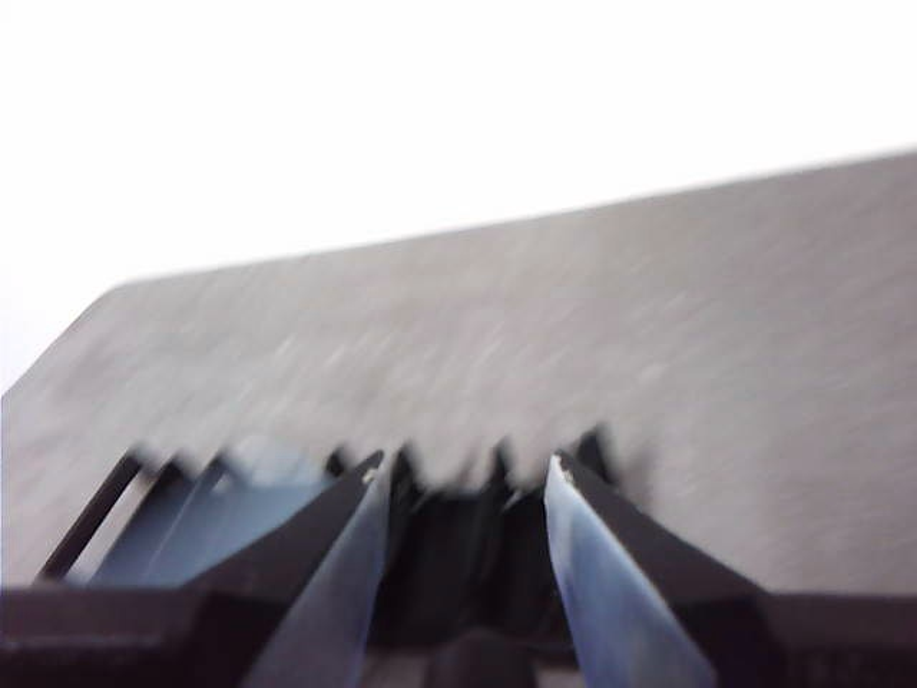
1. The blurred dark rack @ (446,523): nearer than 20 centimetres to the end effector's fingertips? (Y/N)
N
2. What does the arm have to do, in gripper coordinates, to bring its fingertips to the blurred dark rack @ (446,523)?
left: 1.6 centimetres; down: 22.2 centimetres; forward: 27.6 centimetres
